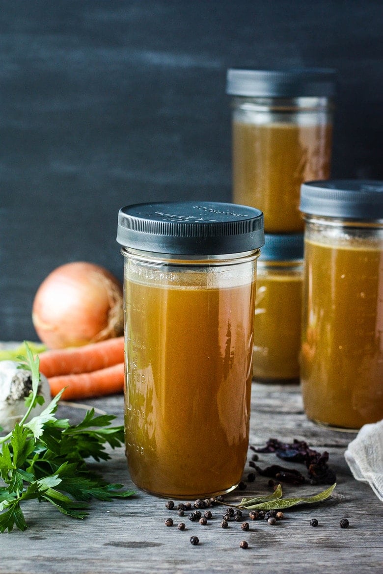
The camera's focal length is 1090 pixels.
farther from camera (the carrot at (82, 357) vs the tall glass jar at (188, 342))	The carrot
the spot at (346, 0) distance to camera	36 inches
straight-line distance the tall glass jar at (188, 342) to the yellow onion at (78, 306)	12 inches
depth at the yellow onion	36 inches
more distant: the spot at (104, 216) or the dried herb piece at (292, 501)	The spot at (104, 216)
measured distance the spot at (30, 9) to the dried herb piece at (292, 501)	19 inches
